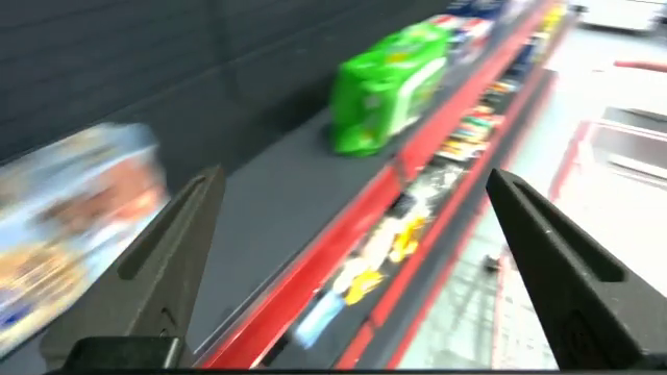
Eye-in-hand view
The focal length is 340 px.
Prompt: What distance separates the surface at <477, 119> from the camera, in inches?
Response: It's 48.8 in away.

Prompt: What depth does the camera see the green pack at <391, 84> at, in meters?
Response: The green pack at <391, 84> sits about 0.362 m away.

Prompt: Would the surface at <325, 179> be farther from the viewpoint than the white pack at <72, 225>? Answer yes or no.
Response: Yes.

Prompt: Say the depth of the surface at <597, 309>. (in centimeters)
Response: Its depth is about 7.7 cm.

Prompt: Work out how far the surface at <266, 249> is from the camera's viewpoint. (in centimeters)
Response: That's 33.2 cm.

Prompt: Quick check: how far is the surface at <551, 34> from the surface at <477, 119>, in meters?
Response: 0.770 m or so.

